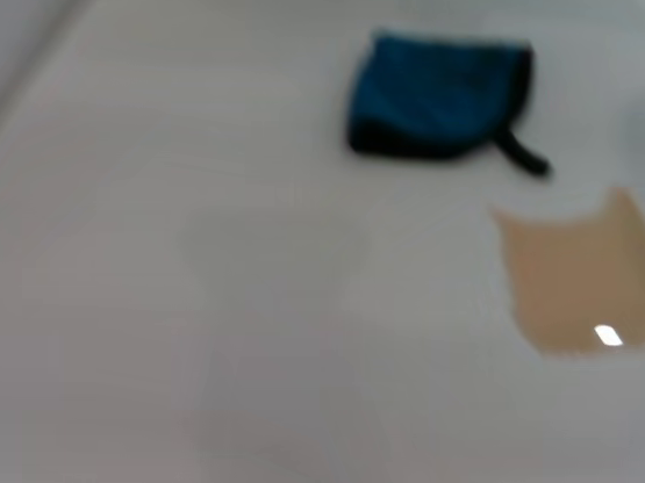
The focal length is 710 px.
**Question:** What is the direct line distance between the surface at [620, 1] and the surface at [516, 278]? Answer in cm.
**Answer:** 28.2 cm

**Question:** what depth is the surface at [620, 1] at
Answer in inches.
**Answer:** 22.0 in

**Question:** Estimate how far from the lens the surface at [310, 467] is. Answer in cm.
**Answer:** 34.5 cm

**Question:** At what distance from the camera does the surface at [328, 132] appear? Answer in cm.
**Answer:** 48.9 cm

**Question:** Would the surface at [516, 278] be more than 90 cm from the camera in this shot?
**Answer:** Nope

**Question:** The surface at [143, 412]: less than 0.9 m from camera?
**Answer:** Yep

